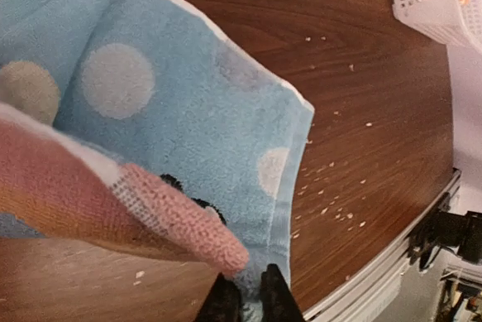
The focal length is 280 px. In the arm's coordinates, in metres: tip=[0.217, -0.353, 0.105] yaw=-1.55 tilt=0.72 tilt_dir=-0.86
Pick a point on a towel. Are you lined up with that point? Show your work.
Towel: pixel (88, 46)
Spot straight below the gripper: (167, 213)
Error right in the image ≈ -0.053 m
Error up in the image ≈ 0.103 m
Image right, in the arm's axes = (cos(yaw), sin(yaw)) = (cos(-1.55), sin(-1.55)) = (0.021, -1.000)
Image up, in the arm's axes = (-sin(yaw), cos(yaw)) = (1.000, 0.021)
Move = error right · image right + error up · image up = -0.053 · (0.021, -1.000) + 0.103 · (1.000, 0.021) = (0.102, 0.055) m
New position = tip + move = (0.217, -0.353) + (0.102, 0.055) = (0.319, -0.298) m
Length of the move = √(0.102² + 0.055²) = 0.116 m
Lined up (within 0.02 m)? 0.116 ≥ 0.02, so no
